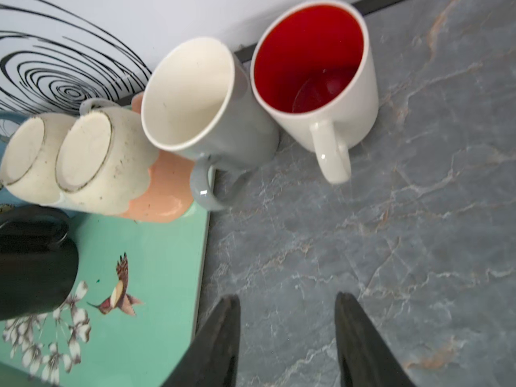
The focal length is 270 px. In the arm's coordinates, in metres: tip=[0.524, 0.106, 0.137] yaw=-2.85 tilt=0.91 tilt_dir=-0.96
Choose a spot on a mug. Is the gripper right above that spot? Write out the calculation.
Mug: pixel (206, 101)
Going straight down, the gripper lands at: (349, 289)
Offset right in the image: about -0.098 m
Offset up in the image: about 0.135 m
Image right, in the arm's axes = (cos(yaw), sin(yaw)) = (cos(-2.85), sin(-2.85)) = (-0.958, -0.287)
Image up, in the arm's axes = (-sin(yaw), cos(yaw)) = (0.287, -0.958)
Move = offset right * image right + offset up * image up = -0.098 * (-0.958, -0.287) + 0.135 * (0.287, -0.958) = (0.133, -0.101) m
Goal = tip + move = (0.524, 0.106) + (0.133, -0.101) = (0.657, 0.005) m
Distance to move = sqrt(0.133^2 + (-0.101)^2) = 0.167 m
Lined up (within 0.02 m)? 0.167 >= 0.02, so no
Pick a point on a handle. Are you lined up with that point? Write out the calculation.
Handle: pixel (330, 147)
Going straight down, the gripper lands at: (349, 289)
Offset right in the image: about 0.007 m, after correcting for the viewing angle (in raw pixels, the point is left of the landing spot)
Offset up in the image: about 0.079 m
Image right, in the arm's axes = (cos(yaw), sin(yaw)) = (cos(-2.85), sin(-2.85)) = (-0.958, -0.287)
Image up, in the arm's axes = (-sin(yaw), cos(yaw)) = (0.287, -0.958)
Move = offset right * image right + offset up * image up = 0.007 * (-0.958, -0.287) + 0.079 * (0.287, -0.958) = (0.016, -0.078) m
Goal = tip + move = (0.524, 0.106) + (0.016, -0.078) = (0.540, 0.028) m
Distance to move = sqrt(0.016^2 + (-0.078)^2) = 0.080 m
Lined up (within 0.02 m)? 0.080 >= 0.02, so no
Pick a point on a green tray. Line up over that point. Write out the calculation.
Green tray: pixel (132, 352)
Going straight down, the gripper lands at: (349, 289)
Offset right in the image: about -0.210 m
Offset up in the image: about -0.058 m
Image right, in the arm's axes = (cos(yaw), sin(yaw)) = (cos(-2.85), sin(-2.85)) = (-0.958, -0.287)
Image up, in the arm's axes = (-sin(yaw), cos(yaw)) = (0.287, -0.958)
Move = offset right * image right + offset up * image up = -0.210 * (-0.958, -0.287) + (-0.058) * (0.287, -0.958) = (0.185, 0.116) m
Goal = tip + move = (0.524, 0.106) + (0.185, 0.116) = (0.709, 0.222) m
Distance to move = sqrt(0.185^2 + 0.116^2) = 0.218 m
Lined up already (within 0.02 m)? 0.218 >= 0.02, so no
